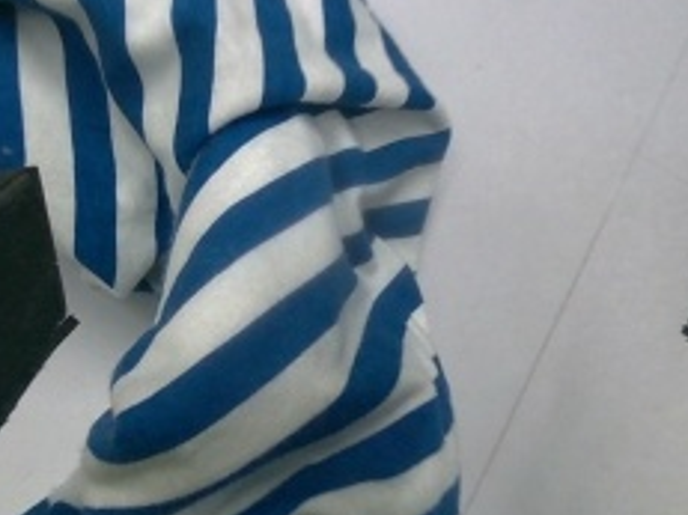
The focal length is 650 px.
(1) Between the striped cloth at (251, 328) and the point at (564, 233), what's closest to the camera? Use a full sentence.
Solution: Between the striped cloth at (251, 328) and the point at (564, 233), the one closer to the camera is the striped cloth at (251, 328).
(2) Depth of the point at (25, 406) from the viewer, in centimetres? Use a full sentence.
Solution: The camera is separated from the point at (25, 406) by 15.5 cm.
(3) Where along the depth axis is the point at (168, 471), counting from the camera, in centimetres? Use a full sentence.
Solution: From where the picture was taken, the point at (168, 471) is about 9.4 cm away.
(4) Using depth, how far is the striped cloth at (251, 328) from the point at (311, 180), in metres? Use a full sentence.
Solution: The vector from the striped cloth at (251, 328) to the point at (311, 180) has a length of 0.037 m.
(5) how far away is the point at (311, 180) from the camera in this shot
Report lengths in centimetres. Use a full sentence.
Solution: The distance between the lens and the point at (311, 180) is 12.5 cm.
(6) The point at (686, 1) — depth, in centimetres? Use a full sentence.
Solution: From the viewpoint of this photo, the point at (686, 1) is 24.9 cm away.
